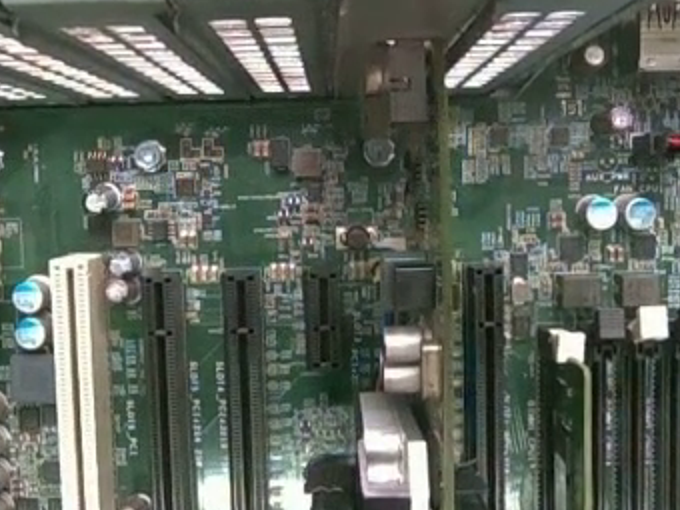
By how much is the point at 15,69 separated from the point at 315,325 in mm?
94

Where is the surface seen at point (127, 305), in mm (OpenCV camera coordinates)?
(-55, 13, 204)

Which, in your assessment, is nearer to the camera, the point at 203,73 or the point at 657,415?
the point at 203,73

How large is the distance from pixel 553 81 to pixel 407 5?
10.9cm

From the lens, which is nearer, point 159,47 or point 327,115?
point 159,47

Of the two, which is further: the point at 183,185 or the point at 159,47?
the point at 183,185

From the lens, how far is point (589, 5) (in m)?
0.104

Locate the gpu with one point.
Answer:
[397, 489]

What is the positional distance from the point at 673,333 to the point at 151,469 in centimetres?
13.7

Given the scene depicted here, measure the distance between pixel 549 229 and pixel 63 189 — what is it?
126 millimetres

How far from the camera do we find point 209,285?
205mm

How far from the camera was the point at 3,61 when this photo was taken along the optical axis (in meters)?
0.133

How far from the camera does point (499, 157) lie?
202 mm

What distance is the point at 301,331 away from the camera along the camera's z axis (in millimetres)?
206

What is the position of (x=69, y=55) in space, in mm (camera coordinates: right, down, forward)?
(-45, -33, 130)

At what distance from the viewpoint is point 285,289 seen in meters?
0.205

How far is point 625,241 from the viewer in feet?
0.668

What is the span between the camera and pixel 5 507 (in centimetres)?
20.7
